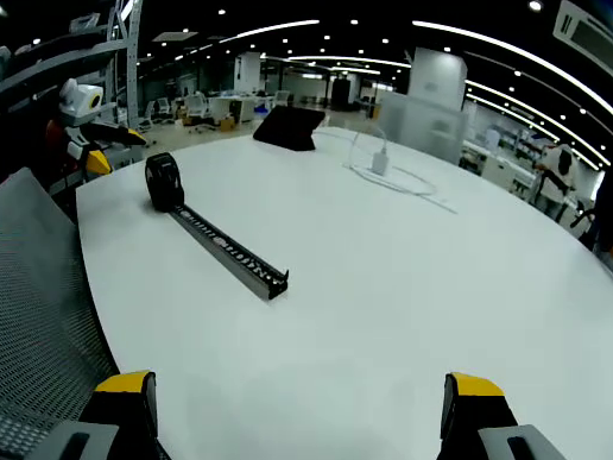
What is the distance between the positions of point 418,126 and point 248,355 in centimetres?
128.2

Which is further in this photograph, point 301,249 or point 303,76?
point 303,76

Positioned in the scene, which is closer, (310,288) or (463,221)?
(310,288)

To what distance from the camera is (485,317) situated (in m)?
0.231

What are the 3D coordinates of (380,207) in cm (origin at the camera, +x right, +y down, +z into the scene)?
(13.1, -4.1, 43.2)

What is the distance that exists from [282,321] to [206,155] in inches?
21.49

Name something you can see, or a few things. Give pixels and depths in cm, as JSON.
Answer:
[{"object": "case", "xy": [164, 181], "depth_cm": 33.6}]

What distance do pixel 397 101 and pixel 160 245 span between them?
4.223ft

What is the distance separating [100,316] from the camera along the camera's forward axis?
178 mm

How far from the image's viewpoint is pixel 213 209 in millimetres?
369

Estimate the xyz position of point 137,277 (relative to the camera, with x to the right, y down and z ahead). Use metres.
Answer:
(-0.190, 0.050, 0.232)

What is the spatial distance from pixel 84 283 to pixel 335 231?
1.159 ft

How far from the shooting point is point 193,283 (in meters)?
0.238

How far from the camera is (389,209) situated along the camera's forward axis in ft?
1.407

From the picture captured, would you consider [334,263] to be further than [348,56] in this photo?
No

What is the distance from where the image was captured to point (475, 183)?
0.726m

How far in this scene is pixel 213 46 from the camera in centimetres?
465.9

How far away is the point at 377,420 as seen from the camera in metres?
0.140
